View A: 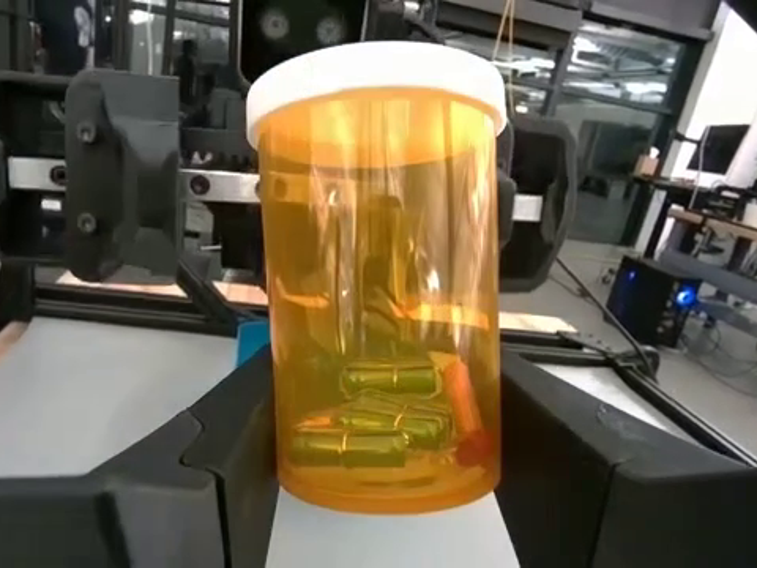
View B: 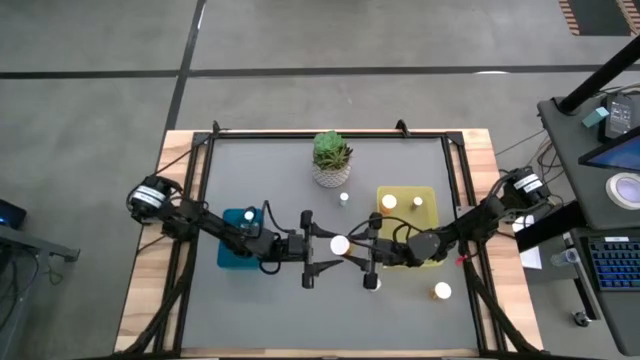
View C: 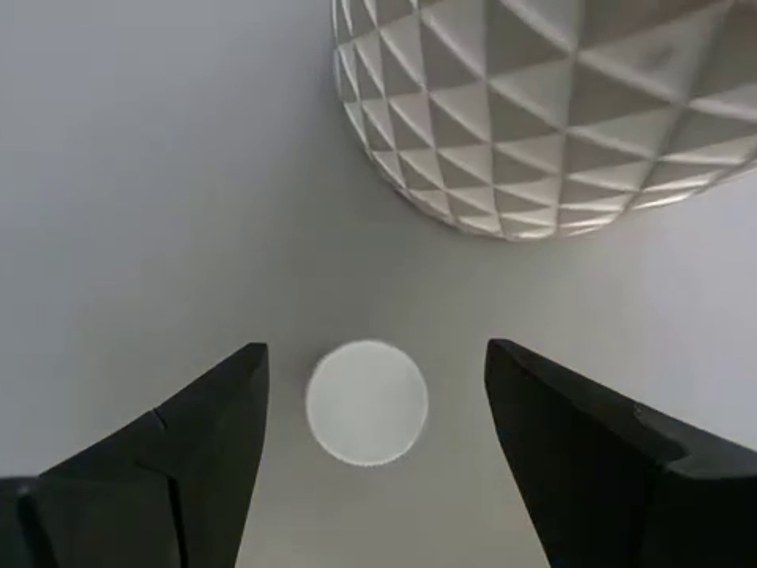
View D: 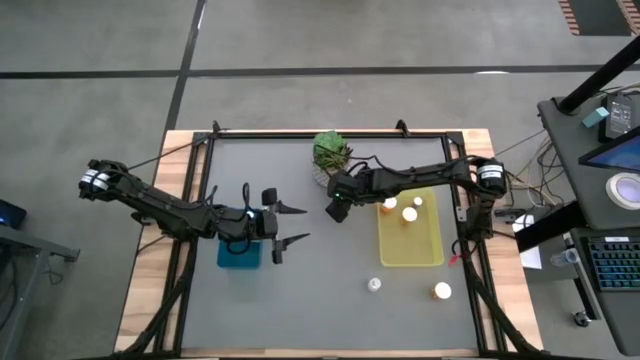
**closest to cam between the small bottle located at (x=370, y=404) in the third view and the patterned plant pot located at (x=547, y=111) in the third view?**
The nearer to the camera, of the small bottle located at (x=370, y=404) in the third view and the patterned plant pot located at (x=547, y=111) in the third view, is the patterned plant pot.

